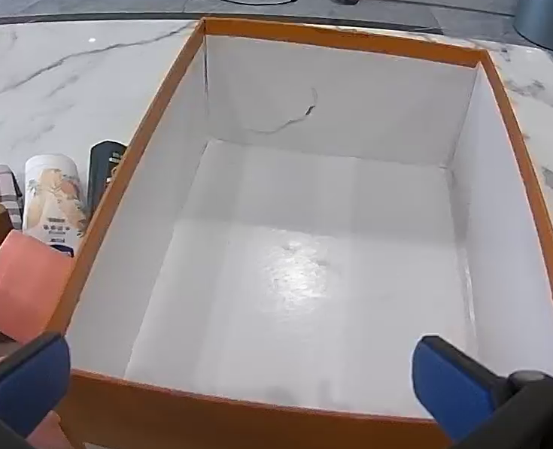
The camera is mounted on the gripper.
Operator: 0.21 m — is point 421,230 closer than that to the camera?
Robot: nope
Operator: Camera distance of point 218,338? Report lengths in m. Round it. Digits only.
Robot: 0.34
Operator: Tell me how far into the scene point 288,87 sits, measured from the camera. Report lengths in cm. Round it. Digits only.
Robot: 43
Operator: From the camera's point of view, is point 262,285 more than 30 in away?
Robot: nope
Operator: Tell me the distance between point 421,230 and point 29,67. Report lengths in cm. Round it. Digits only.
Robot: 45
